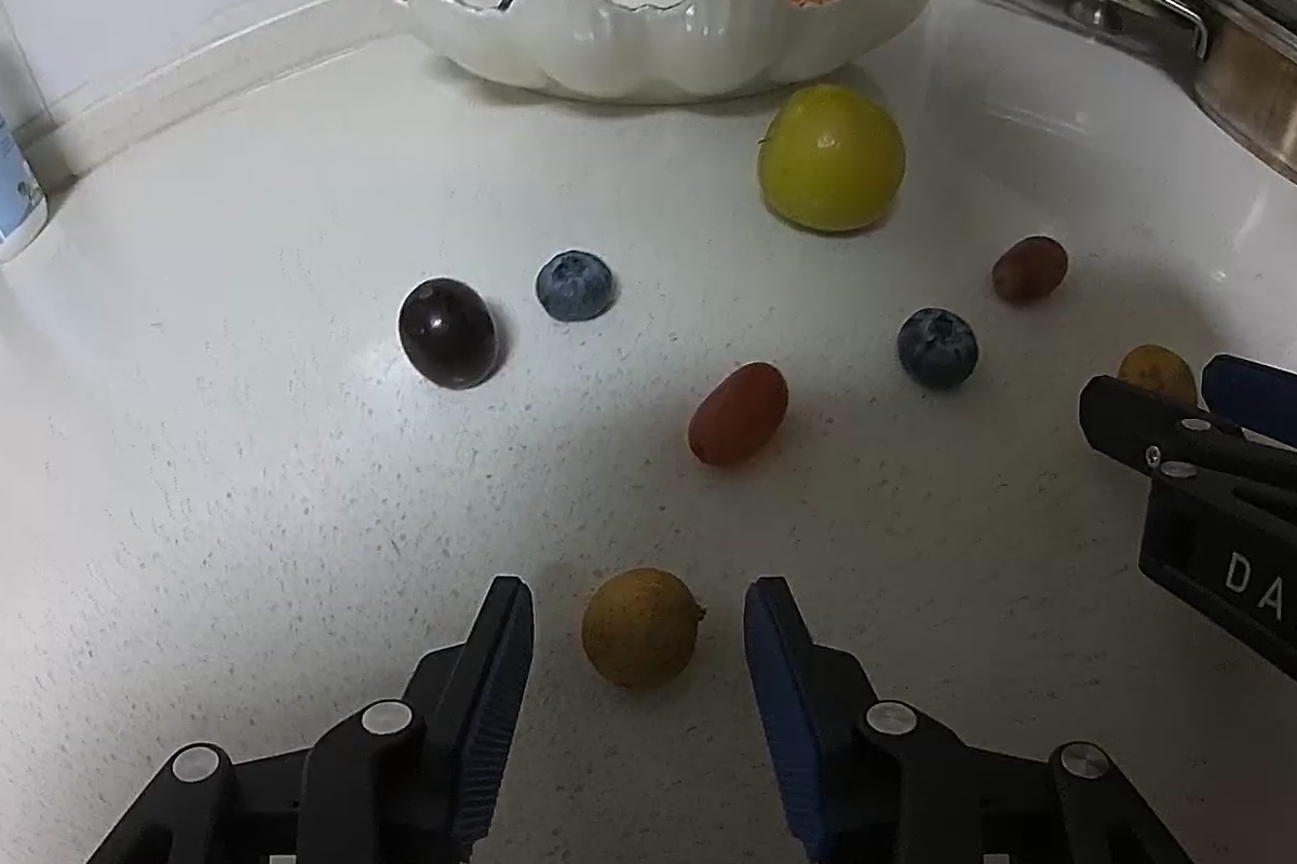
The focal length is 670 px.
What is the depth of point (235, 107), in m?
0.346
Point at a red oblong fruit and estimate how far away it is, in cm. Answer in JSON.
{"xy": [738, 414], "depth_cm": 15.0}
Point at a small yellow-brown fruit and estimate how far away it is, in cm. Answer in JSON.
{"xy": [643, 626], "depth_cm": 11.6}
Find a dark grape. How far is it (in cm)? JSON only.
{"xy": [448, 333], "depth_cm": 16.4}
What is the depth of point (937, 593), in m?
0.133
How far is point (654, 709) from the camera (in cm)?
12.4
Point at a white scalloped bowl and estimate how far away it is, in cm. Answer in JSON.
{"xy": [646, 49], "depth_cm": 21.6}
